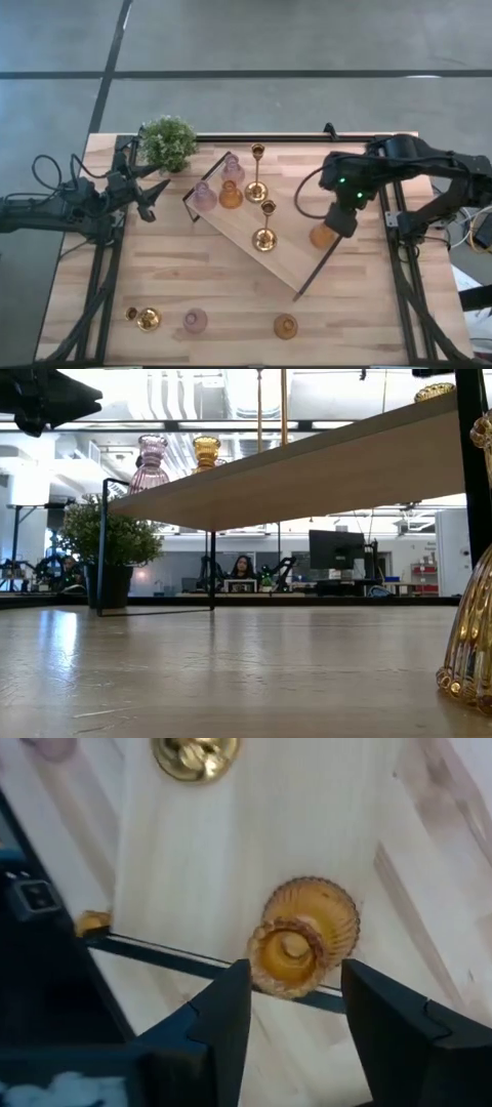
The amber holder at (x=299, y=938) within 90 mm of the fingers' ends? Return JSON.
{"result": true}
